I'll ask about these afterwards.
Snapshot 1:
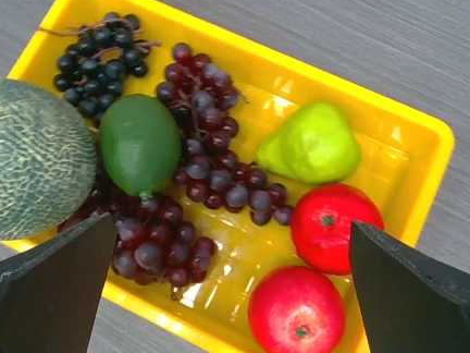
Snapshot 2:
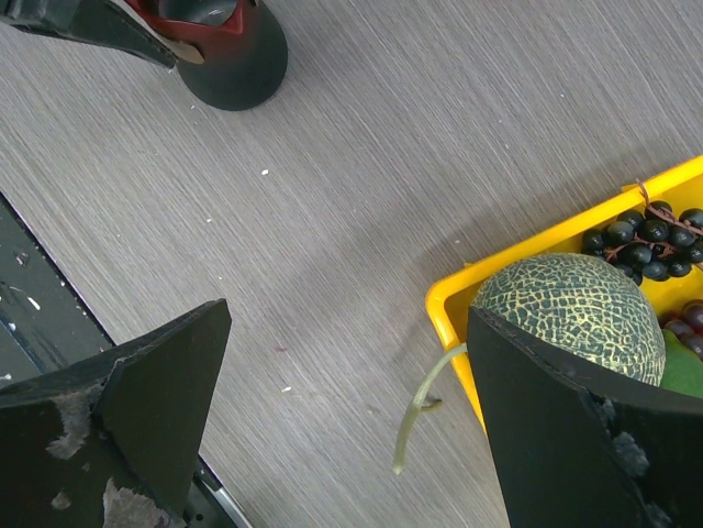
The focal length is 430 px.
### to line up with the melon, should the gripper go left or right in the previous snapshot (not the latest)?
Left

